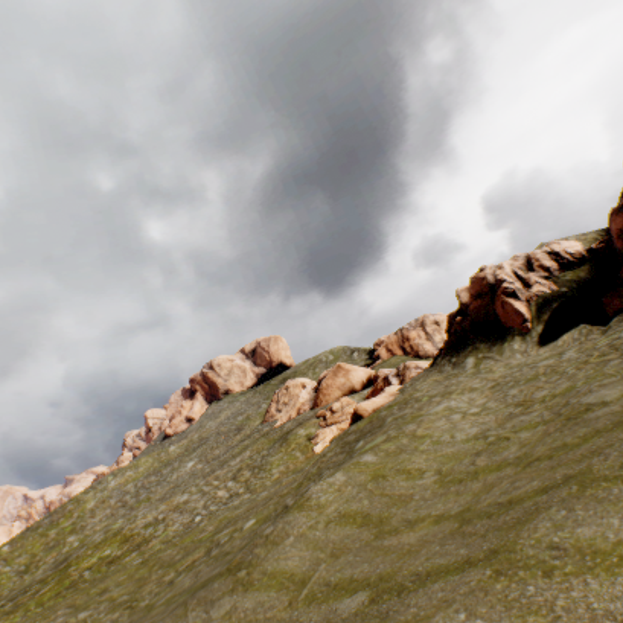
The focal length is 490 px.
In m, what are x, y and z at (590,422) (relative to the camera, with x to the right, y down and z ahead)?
(7.61, 3.08, 14.31)

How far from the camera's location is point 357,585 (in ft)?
35.6

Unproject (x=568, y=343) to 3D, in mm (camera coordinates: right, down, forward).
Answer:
(13615, 1726, 27494)

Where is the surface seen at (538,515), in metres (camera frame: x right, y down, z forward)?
(3.92, 3.59, 9.07)

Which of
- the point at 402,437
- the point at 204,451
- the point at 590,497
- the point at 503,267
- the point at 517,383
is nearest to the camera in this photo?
the point at 590,497

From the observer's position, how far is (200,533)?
109 feet

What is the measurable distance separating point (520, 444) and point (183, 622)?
36.7 ft

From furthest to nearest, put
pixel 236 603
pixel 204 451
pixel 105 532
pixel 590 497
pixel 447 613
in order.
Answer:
1. pixel 204 451
2. pixel 105 532
3. pixel 236 603
4. pixel 590 497
5. pixel 447 613

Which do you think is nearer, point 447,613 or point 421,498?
point 447,613

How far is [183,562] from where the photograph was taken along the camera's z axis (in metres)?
26.6

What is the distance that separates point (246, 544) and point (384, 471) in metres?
7.13

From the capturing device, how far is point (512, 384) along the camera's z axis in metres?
24.3

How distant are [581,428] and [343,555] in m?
7.37

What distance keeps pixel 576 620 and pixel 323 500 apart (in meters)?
12.4

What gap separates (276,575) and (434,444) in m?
8.81

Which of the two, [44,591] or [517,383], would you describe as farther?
[44,591]

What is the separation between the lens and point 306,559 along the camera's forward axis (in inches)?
545

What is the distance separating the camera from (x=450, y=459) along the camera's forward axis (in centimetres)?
1783

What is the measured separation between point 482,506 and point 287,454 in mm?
41496

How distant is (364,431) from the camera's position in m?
29.0

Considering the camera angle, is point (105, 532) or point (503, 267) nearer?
point (503, 267)

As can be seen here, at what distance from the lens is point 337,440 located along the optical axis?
31792 millimetres

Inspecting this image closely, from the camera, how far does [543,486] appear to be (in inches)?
438
